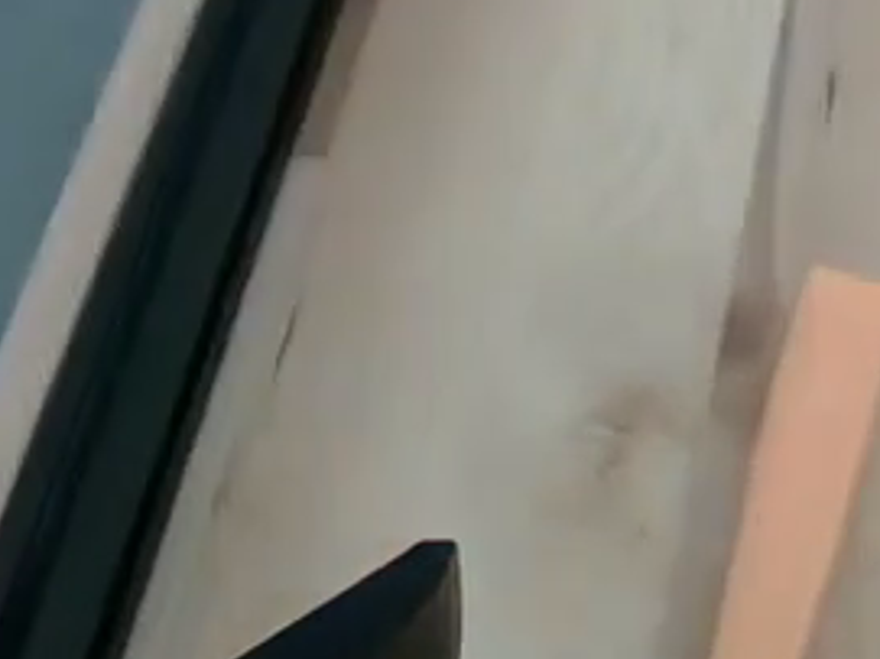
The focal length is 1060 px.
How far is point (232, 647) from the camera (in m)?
0.188
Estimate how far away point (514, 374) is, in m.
0.203
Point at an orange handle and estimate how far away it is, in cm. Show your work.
Location: (784, 576)
Edge pixels: (727, 577), (815, 600)
Size in pixels = √((815 − 727)² + (600 − 577)²) = 91 px
Physical size ≈ 1.5 cm
Depth = focal length × physical size ÷ size in pixels = 1060 × 1.5 ÷ 91 = 17.5 cm
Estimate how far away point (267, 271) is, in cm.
21.2
